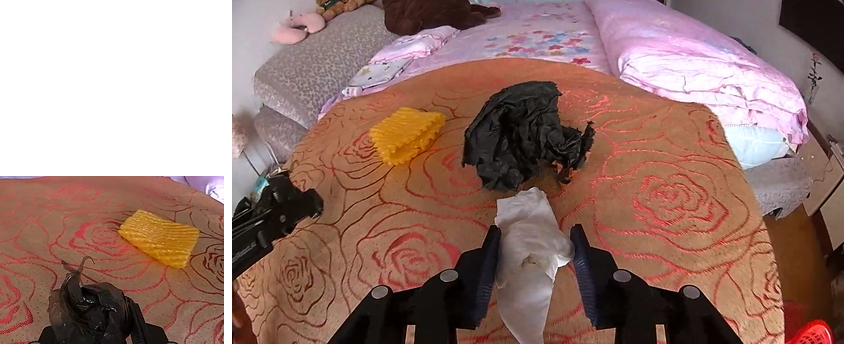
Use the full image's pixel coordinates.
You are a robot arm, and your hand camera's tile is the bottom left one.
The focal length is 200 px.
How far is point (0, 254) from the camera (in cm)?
17.8
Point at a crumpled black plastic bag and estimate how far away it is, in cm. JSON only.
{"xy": [92, 338], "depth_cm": 7.8}
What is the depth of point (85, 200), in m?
0.257
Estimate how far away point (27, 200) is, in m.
0.243
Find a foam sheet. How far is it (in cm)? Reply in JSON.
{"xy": [160, 237], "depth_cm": 19.9}
